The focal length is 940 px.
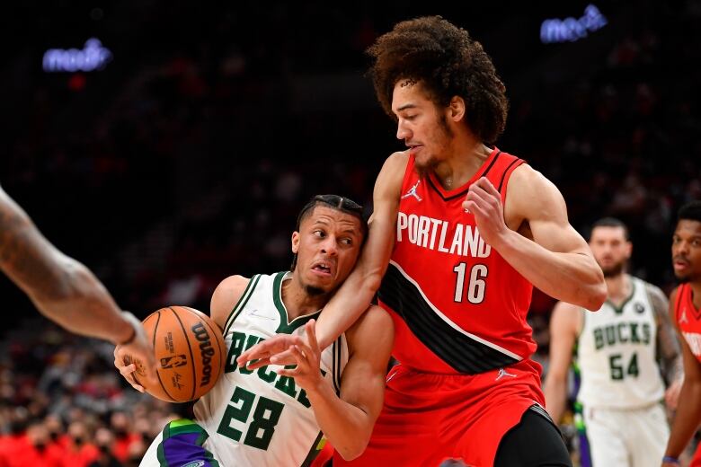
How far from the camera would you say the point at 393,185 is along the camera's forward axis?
4.50m

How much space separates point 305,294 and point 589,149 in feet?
31.3

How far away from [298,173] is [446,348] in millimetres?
12438

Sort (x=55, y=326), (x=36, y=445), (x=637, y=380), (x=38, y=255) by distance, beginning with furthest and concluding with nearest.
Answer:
(x=55, y=326) → (x=36, y=445) → (x=637, y=380) → (x=38, y=255)

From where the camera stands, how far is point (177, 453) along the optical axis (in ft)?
13.5

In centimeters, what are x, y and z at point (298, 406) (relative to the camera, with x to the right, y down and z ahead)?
(-23, 77, 418)

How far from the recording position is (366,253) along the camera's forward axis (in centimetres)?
434

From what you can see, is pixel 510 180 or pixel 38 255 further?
pixel 510 180

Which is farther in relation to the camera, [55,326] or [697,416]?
[55,326]

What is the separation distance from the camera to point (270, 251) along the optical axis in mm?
14562

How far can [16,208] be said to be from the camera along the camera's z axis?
2.54m

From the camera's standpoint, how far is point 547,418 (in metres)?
3.95

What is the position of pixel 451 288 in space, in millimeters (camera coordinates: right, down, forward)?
(455, 249, 4207)

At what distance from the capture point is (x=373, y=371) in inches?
163

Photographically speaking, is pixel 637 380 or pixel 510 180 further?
pixel 637 380

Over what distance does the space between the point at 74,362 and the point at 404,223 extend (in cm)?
1071

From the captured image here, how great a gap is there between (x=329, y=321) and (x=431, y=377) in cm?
56

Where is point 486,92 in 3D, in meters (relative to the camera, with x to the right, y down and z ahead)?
(0.65, -0.67, 4.45)

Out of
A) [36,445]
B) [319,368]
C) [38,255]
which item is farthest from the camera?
[36,445]

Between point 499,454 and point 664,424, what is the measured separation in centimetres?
372

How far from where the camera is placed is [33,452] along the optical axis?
10.4 meters

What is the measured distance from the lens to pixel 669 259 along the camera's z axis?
10.6 meters

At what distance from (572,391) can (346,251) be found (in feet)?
18.5
